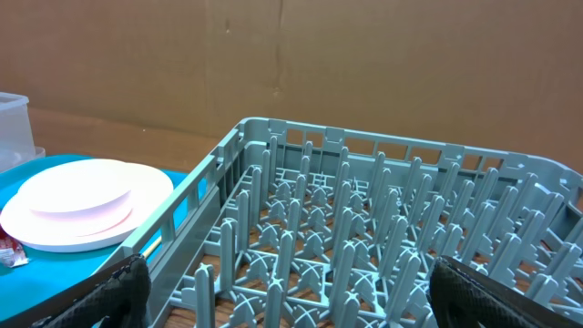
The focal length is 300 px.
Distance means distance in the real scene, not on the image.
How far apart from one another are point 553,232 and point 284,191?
15.11 inches

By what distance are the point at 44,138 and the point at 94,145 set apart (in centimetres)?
10.4

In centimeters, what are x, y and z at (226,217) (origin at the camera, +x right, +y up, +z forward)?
(-8.4, -7.3, 39.6)

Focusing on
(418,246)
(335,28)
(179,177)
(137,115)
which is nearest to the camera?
(418,246)

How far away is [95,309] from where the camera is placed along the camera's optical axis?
2.76 inches

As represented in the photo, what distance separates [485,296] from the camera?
6.9 cm

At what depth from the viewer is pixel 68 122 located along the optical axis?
0.664 metres

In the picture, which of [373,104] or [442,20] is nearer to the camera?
[442,20]

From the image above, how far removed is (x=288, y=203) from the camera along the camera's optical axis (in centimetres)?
43.2

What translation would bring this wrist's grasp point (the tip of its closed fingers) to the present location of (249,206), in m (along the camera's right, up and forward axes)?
(-0.042, -0.011, 0.217)

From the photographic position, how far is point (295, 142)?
0.518m

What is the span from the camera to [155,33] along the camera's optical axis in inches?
23.18

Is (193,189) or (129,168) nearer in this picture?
(193,189)

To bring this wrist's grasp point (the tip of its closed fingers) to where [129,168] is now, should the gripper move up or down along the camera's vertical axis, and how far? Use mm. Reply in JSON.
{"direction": "up", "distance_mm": 27}

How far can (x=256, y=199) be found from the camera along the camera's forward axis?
0.360 metres

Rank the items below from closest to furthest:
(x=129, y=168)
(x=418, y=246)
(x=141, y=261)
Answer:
(x=141, y=261) < (x=418, y=246) < (x=129, y=168)

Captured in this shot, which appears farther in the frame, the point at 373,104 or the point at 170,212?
the point at 373,104

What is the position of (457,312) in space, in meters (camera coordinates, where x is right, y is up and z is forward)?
(0.047, -0.041, 0.081)

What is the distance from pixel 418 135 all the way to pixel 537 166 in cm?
18.3

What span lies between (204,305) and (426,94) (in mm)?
493

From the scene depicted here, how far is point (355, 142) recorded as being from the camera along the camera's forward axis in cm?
52.4

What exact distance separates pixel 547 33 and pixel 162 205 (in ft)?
1.952

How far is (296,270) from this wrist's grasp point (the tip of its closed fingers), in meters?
0.235

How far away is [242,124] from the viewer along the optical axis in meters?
0.455

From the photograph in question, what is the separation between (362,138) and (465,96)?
211 millimetres

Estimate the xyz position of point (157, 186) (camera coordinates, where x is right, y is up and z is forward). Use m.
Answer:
(-0.183, -0.033, 0.409)

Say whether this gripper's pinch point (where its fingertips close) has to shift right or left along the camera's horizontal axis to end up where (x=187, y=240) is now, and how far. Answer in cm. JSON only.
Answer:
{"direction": "left", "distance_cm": 10.0}
